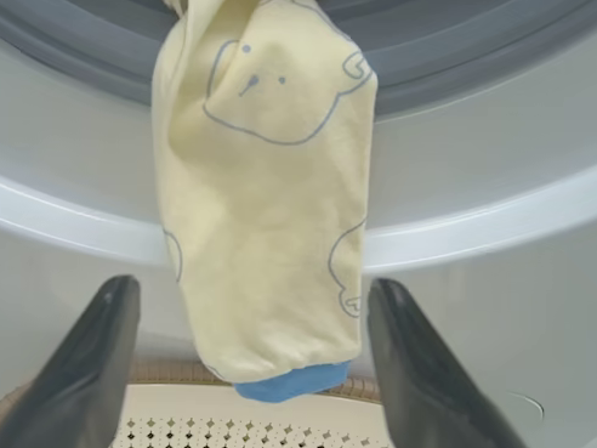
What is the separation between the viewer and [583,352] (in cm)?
36.1

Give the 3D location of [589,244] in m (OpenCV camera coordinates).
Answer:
(0.131, 0.009, 0.278)

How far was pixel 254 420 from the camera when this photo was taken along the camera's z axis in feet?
1.244

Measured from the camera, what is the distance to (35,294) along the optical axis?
28.5cm

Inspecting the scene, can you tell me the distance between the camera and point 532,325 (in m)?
0.334

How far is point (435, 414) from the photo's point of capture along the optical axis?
0.267 feet

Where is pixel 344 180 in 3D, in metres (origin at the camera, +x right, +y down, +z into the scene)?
(0.018, -0.017, 0.240)

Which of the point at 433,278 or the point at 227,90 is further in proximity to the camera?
the point at 433,278

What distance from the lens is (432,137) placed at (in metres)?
0.252

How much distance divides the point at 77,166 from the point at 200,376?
15.5 centimetres

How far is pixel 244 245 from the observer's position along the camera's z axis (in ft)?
0.836

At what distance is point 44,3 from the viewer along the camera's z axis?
0.630 feet

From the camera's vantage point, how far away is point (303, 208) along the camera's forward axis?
24.8 cm

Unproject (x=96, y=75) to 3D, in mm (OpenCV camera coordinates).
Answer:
(-73, -54, 212)

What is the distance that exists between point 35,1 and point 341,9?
4.81 inches

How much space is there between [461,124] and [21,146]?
0.179m

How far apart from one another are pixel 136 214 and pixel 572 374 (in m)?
0.286

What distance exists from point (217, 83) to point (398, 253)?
0.412 feet

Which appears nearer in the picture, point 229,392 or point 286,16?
point 286,16

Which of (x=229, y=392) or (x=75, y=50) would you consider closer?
(x=75, y=50)
